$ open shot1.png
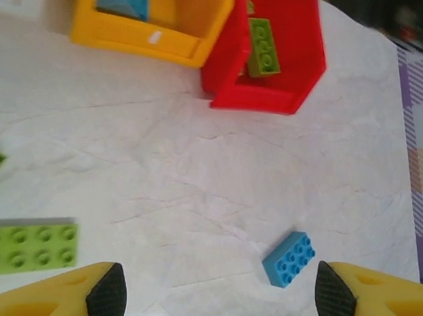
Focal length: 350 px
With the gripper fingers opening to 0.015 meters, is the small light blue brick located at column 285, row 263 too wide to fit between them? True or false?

true

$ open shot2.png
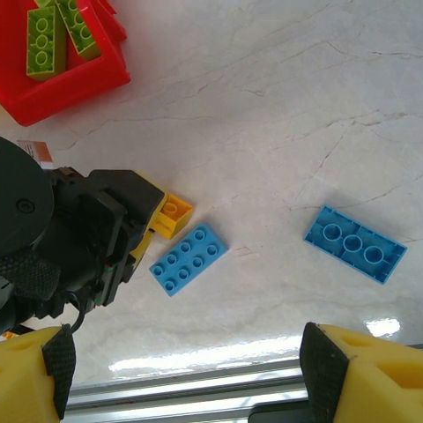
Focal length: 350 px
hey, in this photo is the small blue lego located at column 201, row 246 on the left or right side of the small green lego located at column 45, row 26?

right

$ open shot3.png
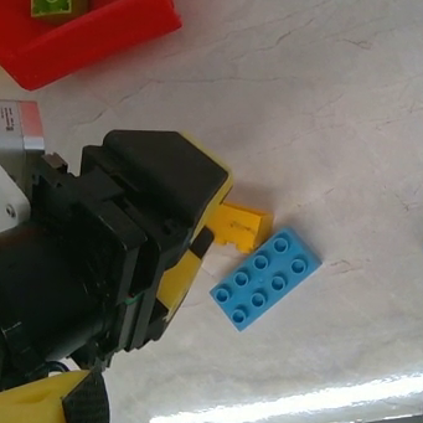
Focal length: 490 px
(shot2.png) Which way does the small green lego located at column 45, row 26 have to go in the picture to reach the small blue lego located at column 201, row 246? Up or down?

down

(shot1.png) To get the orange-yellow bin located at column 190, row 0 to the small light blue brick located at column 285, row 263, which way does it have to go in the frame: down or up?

down

